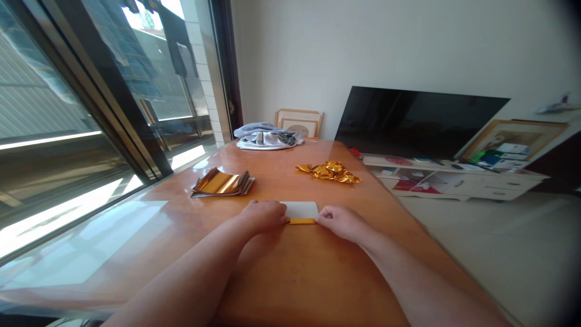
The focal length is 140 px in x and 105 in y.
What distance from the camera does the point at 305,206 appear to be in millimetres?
405

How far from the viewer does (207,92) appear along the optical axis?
1.22m

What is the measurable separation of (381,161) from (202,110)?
329.1cm

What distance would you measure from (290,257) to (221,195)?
28.5 cm

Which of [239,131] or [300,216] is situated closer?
[300,216]

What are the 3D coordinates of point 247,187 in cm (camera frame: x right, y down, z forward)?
(-14.5, 8.4, 46.9)

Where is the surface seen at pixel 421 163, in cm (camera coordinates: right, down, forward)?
(134.9, -6.3, 150.9)

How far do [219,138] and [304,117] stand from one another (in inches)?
37.29

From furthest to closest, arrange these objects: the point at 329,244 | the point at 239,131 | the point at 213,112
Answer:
the point at 213,112 > the point at 239,131 > the point at 329,244

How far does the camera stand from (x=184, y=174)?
55.4cm

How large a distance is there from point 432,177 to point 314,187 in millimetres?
1885

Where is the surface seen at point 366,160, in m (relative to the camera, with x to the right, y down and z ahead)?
(0.733, -0.091, 1.423)

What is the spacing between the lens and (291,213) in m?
0.38

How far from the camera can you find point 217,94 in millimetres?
1189

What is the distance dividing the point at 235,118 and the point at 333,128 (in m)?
0.94

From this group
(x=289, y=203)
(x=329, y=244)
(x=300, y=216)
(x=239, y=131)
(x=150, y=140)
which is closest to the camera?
(x=329, y=244)

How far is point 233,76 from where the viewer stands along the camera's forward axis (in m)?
1.15

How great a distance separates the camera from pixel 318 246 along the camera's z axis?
304 millimetres

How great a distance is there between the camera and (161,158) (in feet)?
2.27

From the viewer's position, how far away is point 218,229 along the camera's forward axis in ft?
0.76

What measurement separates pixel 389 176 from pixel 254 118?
1.66 metres

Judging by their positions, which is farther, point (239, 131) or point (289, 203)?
point (239, 131)
